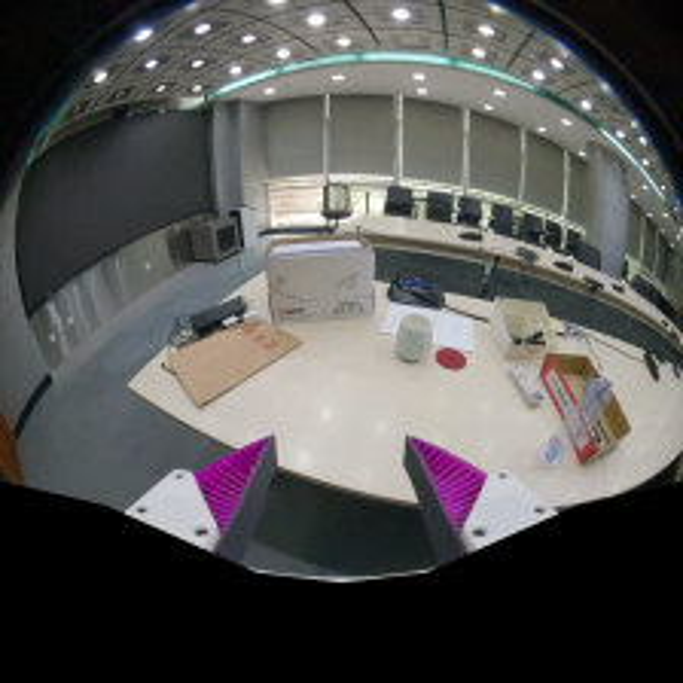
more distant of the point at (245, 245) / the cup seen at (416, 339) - The point at (245, 245).
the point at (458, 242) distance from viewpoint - 1.84 metres.
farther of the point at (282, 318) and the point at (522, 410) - The point at (282, 318).
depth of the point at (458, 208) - 4.38 metres.
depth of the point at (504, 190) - 4.13 metres.
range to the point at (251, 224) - 4.10 metres.
